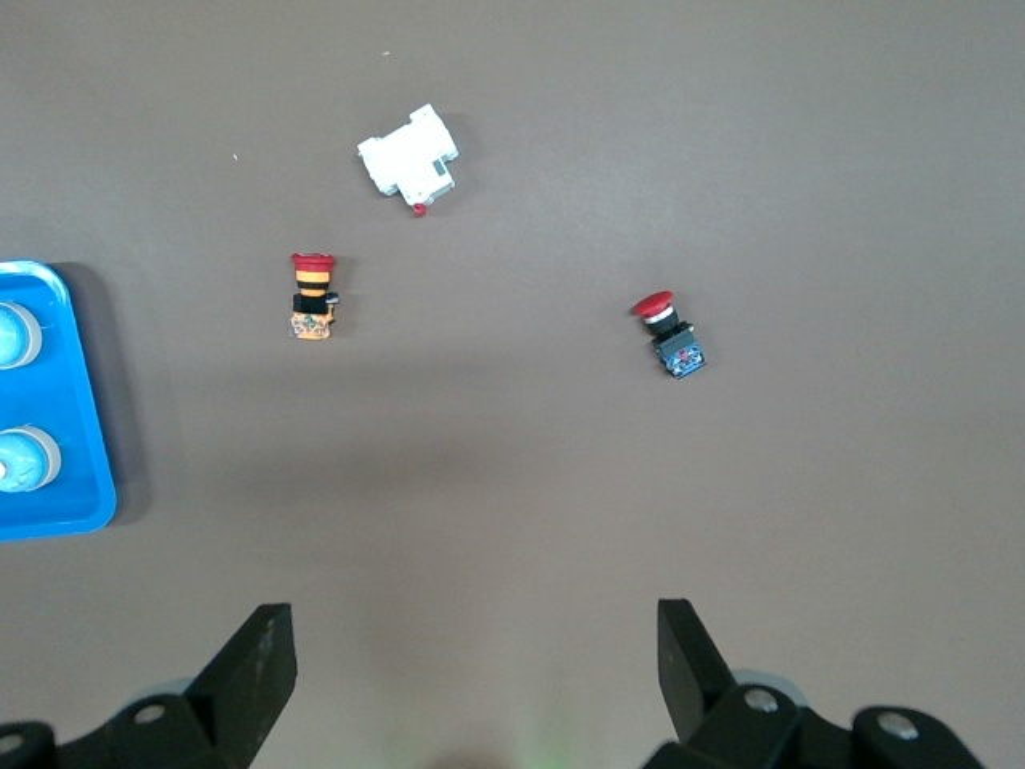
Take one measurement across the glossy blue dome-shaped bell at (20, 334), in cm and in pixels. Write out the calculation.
True span ≈ 5.7 cm
Edges: (20, 305), (20, 366)
Span in pixels = 366 − 305 = 61 px
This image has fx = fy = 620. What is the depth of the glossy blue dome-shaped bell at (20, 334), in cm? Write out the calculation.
Distance = focal length × true span ÷ span in pixels = 620 × 5.7 ÷ 61 = 57.9 cm
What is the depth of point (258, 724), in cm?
12.9
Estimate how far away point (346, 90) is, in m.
0.557
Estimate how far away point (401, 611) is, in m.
0.655
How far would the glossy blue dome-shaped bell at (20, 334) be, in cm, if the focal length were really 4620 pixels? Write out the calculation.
Distance = focal length × true span ÷ span in pixels = 4620 × 5.7 ÷ 61 = 431.7 cm
